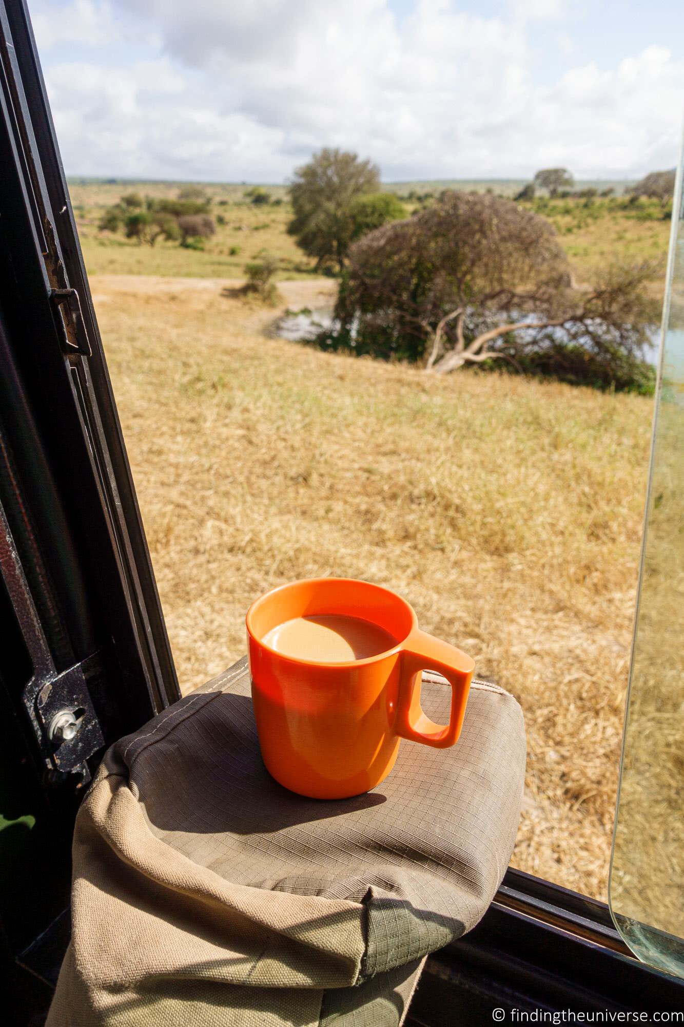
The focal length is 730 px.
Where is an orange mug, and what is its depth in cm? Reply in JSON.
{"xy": [347, 693], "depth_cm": 34.3}
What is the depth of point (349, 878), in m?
0.337
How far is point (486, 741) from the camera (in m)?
0.365
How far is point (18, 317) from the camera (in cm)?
36.4
